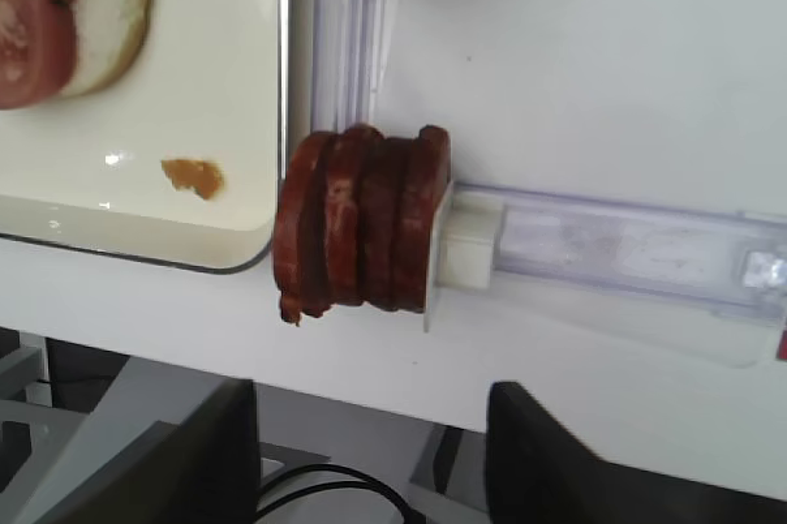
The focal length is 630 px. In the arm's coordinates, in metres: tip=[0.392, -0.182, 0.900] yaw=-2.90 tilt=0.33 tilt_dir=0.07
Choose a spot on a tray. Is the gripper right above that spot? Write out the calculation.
Tray: pixel (64, 174)
Where the gripper would land: (459, 278)
Error right in the image: about -0.180 m
Error up in the image: about 0.013 m
Image right, in the arm's axes = (cos(yaw), sin(yaw)) = (cos(-2.90), sin(-2.90)) = (-0.971, -0.239)
Image up, in the arm's axes = (-sin(yaw), cos(yaw)) = (0.239, -0.971)
Move = error right * image right + error up * image up = -0.180 * (-0.971, -0.239) + 0.013 * (0.239, -0.971) = (0.178, 0.030) m
Target = tip + move = (0.392, -0.182) + (0.178, 0.030) = (0.570, -0.152) m
Length of the move = sqrt(0.178^2 + 0.030^2) = 0.181 m
Lined up (within 0.02 m)? 0.181 >= 0.02, so no
